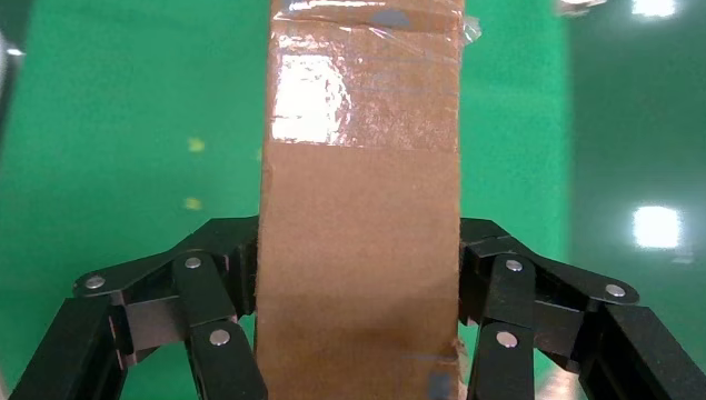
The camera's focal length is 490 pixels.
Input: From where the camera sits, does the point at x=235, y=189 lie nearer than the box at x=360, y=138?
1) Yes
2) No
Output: 2
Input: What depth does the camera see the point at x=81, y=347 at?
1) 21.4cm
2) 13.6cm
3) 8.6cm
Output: 3
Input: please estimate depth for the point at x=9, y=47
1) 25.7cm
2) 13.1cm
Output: 1
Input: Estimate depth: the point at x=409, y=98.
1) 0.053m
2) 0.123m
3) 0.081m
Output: 2
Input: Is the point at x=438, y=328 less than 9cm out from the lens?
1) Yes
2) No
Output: 2
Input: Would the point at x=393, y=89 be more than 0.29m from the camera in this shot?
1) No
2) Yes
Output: 1
